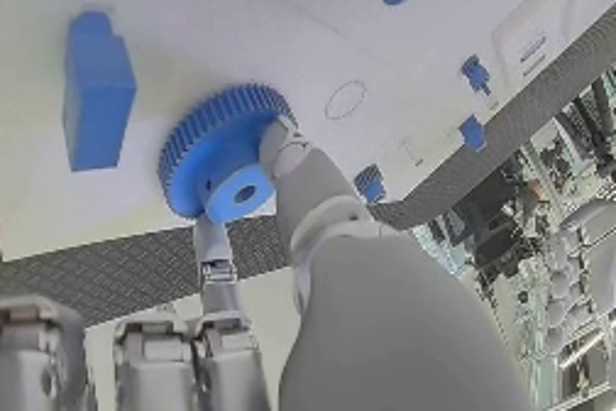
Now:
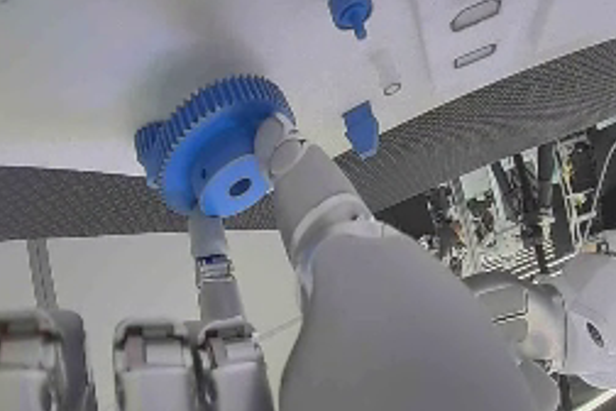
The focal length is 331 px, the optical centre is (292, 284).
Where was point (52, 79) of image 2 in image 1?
[335, 153]
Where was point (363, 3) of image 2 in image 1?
[484, 77]
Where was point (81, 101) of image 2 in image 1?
[341, 163]
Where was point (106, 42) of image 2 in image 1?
[367, 128]
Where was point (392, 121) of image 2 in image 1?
[485, 120]
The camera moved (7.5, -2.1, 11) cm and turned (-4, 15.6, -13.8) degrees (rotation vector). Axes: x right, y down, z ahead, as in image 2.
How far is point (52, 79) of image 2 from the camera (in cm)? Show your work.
In image 1: (335, 153)
Lens distortion: too large to triangulate
Depth by eye ≈ 9.0 cm
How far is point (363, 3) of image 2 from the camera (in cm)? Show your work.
In image 1: (484, 77)
Lens distortion: too large to triangulate
Depth by eye ≈ 9.2 cm
